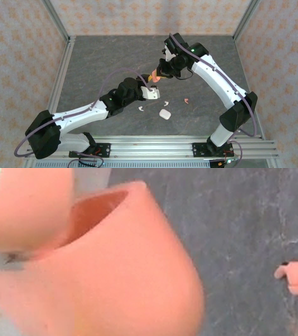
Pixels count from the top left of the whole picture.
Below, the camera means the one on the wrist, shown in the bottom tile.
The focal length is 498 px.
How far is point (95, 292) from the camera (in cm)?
7.9
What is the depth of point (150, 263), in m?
0.081
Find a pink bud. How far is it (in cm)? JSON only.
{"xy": [292, 277], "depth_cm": 32.4}
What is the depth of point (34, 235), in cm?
7.1
